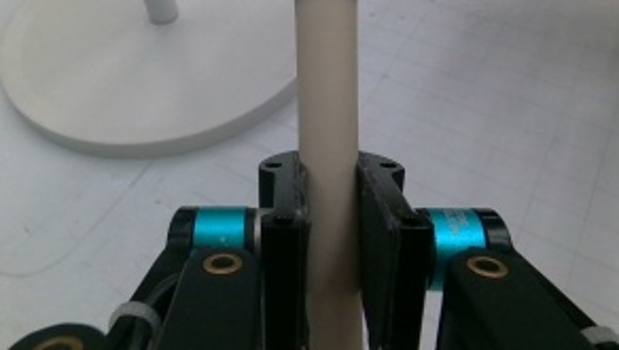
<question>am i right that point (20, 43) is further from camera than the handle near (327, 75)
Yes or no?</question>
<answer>Yes.</answer>
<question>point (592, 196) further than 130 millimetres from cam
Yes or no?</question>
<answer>Yes.</answer>
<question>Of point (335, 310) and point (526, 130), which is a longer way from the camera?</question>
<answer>Point (526, 130).</answer>
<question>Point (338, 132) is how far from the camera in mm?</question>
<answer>~90 millimetres.</answer>
